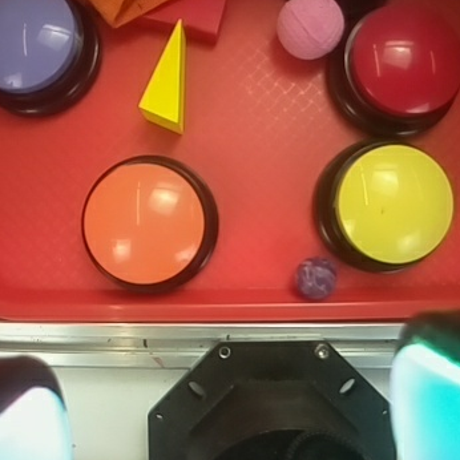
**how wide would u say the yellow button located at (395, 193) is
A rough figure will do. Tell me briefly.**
The breadth of the yellow button located at (395, 193) is about 7 cm.

